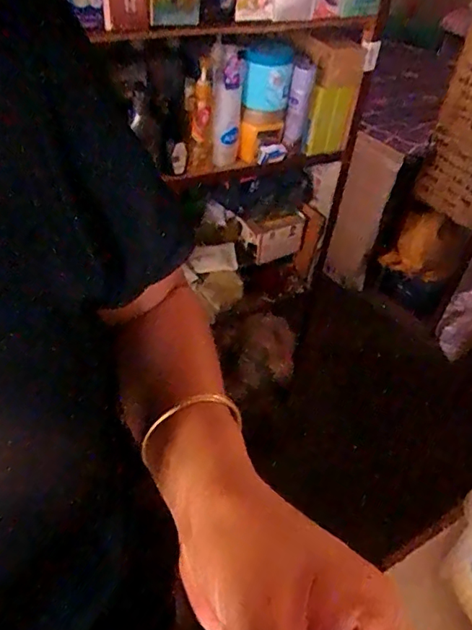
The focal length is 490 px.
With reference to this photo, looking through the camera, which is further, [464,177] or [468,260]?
[468,260]

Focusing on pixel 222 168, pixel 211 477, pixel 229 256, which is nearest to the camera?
pixel 211 477

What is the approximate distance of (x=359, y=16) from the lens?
93.3 cm

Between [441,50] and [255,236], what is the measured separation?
1215mm

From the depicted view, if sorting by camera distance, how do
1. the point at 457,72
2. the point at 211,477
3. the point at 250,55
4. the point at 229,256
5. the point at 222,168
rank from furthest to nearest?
the point at 457,72 > the point at 229,256 > the point at 222,168 > the point at 250,55 > the point at 211,477

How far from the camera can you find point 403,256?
2114 mm

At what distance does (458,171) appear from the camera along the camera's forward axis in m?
1.740

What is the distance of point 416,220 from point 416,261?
0.189 meters

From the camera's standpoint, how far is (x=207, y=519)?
0.191 meters

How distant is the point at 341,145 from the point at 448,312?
4.077 ft

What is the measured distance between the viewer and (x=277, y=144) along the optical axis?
3.357 feet

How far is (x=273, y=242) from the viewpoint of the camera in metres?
1.301

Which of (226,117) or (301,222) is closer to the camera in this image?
(226,117)

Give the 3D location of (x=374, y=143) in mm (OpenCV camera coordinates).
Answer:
(531, -659, 1873)

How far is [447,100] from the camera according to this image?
170.7cm

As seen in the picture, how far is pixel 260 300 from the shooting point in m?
1.455

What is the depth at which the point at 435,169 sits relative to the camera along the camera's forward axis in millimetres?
1813

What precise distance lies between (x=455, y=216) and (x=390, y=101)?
0.554m

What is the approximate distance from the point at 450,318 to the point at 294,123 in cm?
138.9

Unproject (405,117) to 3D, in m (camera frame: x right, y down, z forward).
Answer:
(0.669, -0.780, 1.926)

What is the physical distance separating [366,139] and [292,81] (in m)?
1.026

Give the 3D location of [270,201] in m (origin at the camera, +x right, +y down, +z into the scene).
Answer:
(0.094, -0.313, 1.341)
